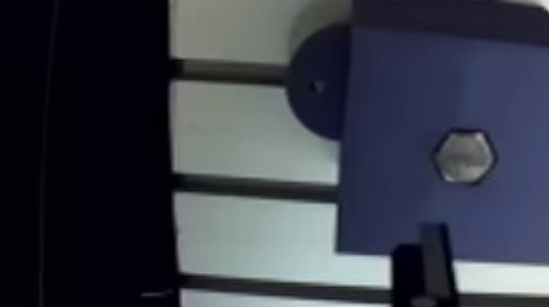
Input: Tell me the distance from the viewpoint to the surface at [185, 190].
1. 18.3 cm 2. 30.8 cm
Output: 2. 30.8 cm
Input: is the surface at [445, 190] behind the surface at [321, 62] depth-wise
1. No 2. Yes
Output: 1. No
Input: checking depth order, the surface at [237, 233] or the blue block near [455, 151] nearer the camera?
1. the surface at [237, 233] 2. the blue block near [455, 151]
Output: 2. the blue block near [455, 151]
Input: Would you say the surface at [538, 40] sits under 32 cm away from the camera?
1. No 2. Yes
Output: 2. Yes
